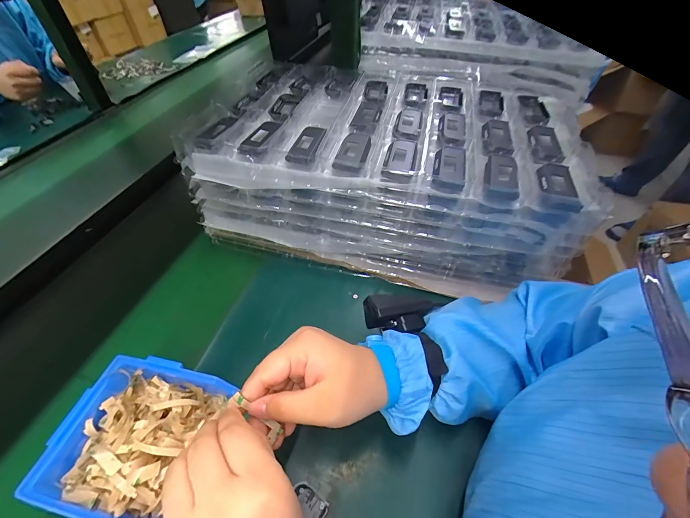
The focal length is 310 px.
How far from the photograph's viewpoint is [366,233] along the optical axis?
0.417 metres

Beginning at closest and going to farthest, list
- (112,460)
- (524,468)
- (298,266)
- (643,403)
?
(643,403) → (524,468) → (112,460) → (298,266)

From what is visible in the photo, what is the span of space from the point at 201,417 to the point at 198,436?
116 mm

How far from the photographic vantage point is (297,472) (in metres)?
0.314

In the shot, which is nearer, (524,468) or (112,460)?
(524,468)

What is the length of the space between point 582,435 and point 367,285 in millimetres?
291

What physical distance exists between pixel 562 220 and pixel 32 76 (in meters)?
1.200

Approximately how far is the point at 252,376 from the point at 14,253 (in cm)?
76.6

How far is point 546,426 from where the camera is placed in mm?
233

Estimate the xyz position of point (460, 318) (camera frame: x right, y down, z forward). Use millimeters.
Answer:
(116, 60, 313)

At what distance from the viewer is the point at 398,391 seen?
26.7cm

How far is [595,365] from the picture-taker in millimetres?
219

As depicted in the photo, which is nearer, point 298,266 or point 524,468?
point 524,468

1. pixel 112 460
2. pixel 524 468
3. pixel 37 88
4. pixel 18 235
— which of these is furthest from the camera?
pixel 37 88

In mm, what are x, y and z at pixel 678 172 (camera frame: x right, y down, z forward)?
(1394, -361, 1303)

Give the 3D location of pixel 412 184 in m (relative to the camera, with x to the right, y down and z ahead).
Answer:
(0.077, -0.084, 0.353)

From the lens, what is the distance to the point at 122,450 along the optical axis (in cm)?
26.2

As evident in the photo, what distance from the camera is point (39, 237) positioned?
2.334 feet

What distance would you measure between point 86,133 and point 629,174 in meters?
2.142

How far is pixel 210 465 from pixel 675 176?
1.906 metres

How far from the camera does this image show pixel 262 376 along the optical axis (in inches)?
9.59

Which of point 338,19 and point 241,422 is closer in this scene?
point 241,422

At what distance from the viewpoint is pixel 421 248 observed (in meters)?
0.411
